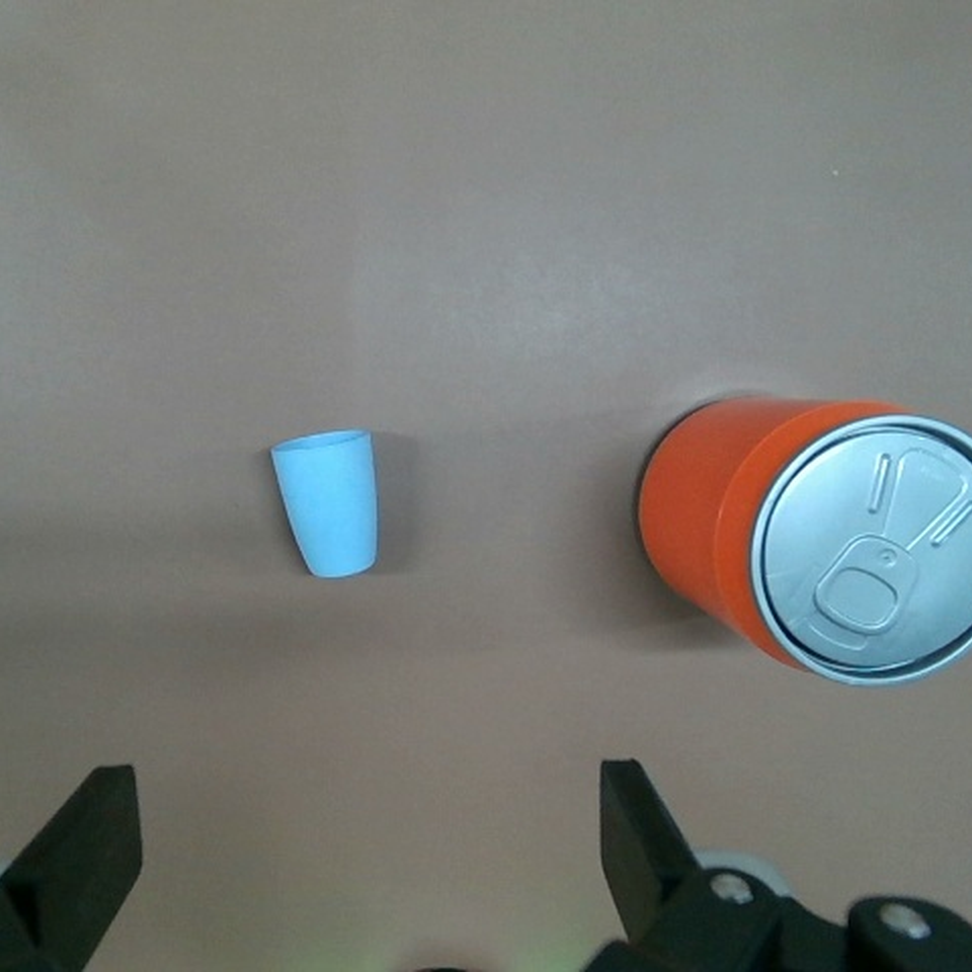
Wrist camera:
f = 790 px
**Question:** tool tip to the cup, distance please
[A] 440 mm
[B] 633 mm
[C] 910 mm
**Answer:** A

